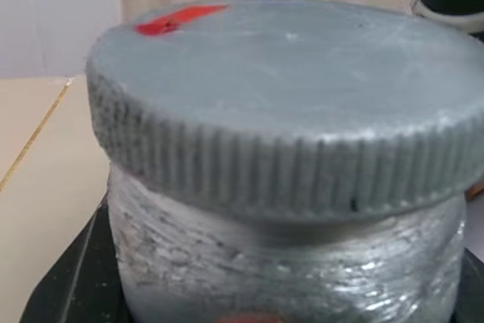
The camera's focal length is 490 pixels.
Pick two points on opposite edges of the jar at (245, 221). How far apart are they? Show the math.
Actual size ≈ 4.4 cm
Edge pixels: (110, 218), (461, 227)
Size in the image = √((461 - 110)² + (227 - 218)²) = 351 px
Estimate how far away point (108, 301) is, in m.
0.062
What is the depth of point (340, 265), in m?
0.053
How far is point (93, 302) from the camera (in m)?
0.062
